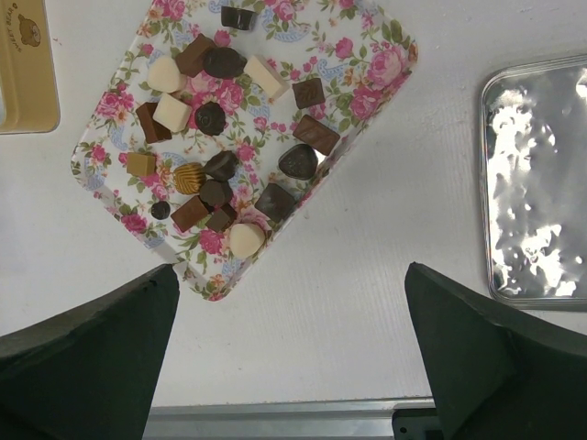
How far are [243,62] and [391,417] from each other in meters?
0.35

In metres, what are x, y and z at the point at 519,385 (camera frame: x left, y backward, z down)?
(-0.043, -0.075, 0.032)

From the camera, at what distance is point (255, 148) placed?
35.4 centimetres

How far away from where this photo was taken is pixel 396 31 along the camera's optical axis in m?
0.30

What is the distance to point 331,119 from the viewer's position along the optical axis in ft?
1.09

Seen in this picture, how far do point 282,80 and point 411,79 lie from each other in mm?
102

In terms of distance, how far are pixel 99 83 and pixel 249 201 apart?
0.631ft

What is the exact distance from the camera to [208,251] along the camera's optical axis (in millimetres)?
390

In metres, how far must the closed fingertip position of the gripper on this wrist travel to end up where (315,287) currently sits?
0.23

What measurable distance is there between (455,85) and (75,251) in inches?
16.41

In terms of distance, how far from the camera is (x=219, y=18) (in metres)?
0.34

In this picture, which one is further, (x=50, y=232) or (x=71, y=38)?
(x=50, y=232)

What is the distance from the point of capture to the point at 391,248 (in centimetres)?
34.3

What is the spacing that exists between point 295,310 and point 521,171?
0.23m

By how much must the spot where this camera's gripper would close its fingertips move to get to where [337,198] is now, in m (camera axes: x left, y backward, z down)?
(-0.039, -0.198, -0.038)

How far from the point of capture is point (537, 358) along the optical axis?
2.72 inches

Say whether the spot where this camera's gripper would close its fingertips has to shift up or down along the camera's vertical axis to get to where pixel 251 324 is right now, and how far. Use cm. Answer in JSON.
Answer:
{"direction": "down", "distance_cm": 8.6}

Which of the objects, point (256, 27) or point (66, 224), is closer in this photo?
point (256, 27)

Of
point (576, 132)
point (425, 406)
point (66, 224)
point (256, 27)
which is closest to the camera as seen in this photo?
point (576, 132)

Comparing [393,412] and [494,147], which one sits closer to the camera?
[494,147]

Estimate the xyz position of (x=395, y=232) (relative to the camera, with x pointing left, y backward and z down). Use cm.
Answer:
(-8.8, -33.9, 1.1)

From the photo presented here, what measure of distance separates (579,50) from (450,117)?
94 mm

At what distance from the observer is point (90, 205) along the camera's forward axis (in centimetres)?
42.3

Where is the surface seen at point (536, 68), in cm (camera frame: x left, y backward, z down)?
(-17.7, -28.6, -11.1)

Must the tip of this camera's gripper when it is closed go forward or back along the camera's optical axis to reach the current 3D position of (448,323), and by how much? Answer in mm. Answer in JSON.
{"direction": "back", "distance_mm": 40}

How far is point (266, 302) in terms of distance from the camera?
0.39 meters

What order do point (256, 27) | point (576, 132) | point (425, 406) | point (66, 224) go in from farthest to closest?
point (66, 224) > point (425, 406) > point (256, 27) > point (576, 132)
